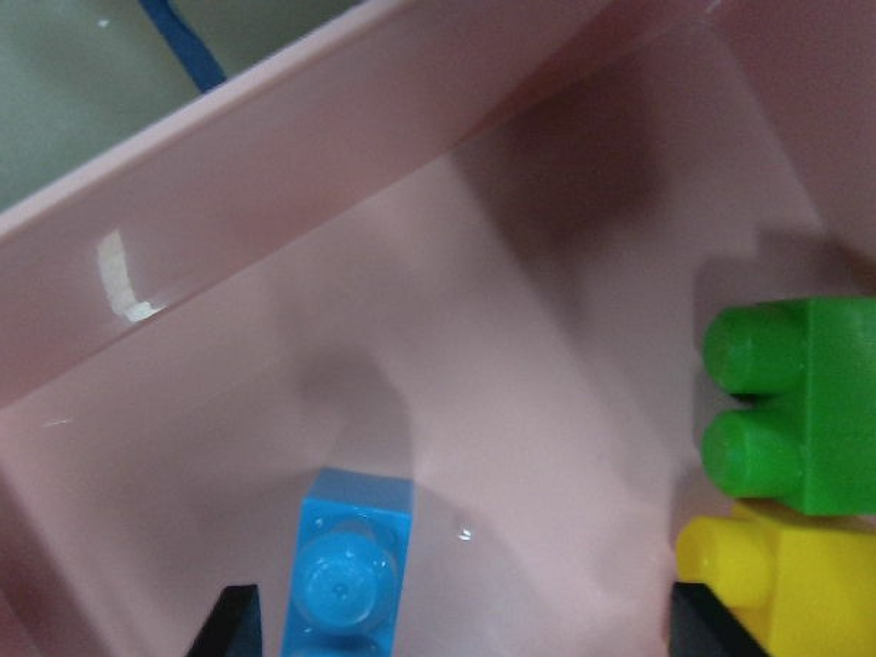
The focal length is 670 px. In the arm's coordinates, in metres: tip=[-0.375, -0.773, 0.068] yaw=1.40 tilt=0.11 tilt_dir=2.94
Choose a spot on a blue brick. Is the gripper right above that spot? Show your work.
Blue brick: at (356, 517)
Spot straight below the gripper: (454, 517)
Gap right in the picture ~ -0.030 m
Gap up in the picture ~ 0.010 m
Picture right, in the arm's axes = (cos(yaw), sin(yaw)) = (cos(1.40), sin(1.40)) = (0.170, 0.985)
Picture up, in the arm's axes = (-sin(yaw), cos(yaw)) = (-0.985, 0.170)
Move = gap right * picture right + gap up * picture up = -0.030 * (0.170, 0.985) + 0.010 * (-0.985, 0.170) = (-0.015, -0.028) m
Target = tip + move = (-0.375, -0.773) + (-0.015, -0.028) = (-0.390, -0.801) m
Length of the move = sqrt((-0.015)**2 + (-0.028)**2) = 0.032 m
Lined up (within 0.02 m)? 0.032 >= 0.02, so no
